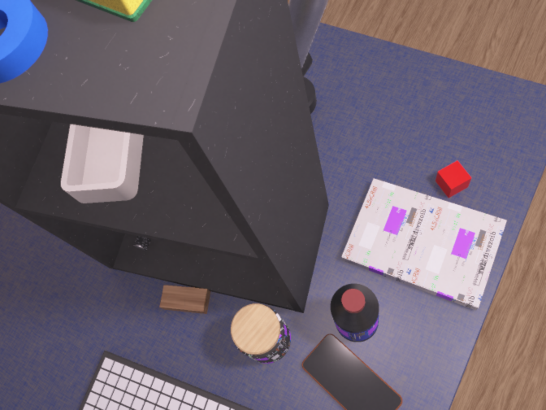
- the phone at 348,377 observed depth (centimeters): 81
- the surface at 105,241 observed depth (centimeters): 90
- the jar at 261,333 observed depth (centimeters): 76
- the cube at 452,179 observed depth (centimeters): 87
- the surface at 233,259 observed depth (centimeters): 90
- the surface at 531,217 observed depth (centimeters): 176
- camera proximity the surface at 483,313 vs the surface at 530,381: surface at 483,313
